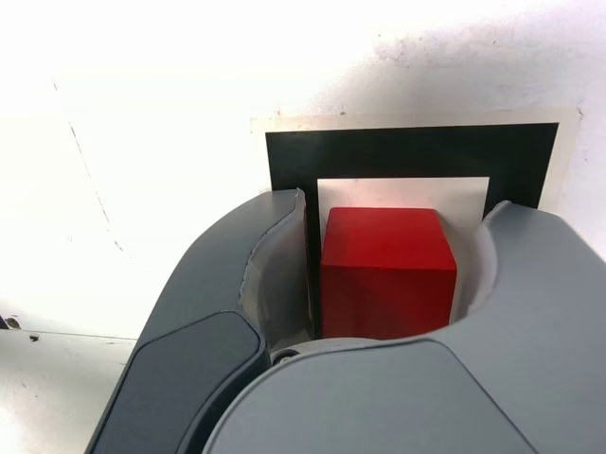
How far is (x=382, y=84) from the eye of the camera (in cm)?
12.1

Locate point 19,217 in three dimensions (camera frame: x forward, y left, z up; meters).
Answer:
(0.173, 0.133, 0.005)

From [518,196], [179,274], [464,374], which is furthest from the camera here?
[518,196]

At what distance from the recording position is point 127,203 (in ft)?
0.52

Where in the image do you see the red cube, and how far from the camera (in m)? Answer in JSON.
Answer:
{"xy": [386, 270], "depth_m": 0.109}

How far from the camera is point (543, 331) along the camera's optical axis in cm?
6.1

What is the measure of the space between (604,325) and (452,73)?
8.5 cm

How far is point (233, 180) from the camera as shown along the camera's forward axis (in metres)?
0.15

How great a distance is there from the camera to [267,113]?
13.2 centimetres

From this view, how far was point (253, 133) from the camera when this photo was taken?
0.446 ft

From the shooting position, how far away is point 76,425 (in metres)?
0.26

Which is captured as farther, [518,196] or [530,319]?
[518,196]

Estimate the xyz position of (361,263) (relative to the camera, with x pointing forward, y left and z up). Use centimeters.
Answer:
(11.1, -1.8, -1.1)

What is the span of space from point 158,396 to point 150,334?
1.5cm

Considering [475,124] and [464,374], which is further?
[475,124]

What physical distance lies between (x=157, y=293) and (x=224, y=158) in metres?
0.08

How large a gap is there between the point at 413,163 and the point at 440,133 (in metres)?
0.01

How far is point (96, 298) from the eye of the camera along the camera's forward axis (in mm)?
191
